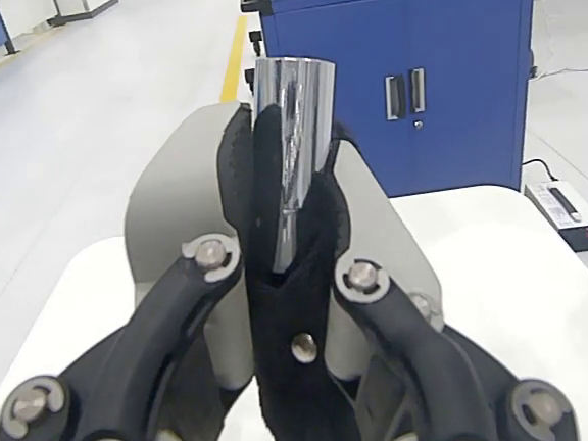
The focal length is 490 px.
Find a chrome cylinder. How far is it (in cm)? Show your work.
Pixel: (295, 89)
Opposite edges: (289, 266), (295, 58)
Apparent span = sqrt((295 - 289)^2 + (266 - 58)^2) = 208 px
Real span: about 4.8 cm
Depth = focal length * real span / apparent span = 490 * 4.8 / 208 = 11.3 cm
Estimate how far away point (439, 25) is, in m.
1.115
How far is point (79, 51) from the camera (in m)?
4.726
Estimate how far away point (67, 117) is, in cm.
306.3
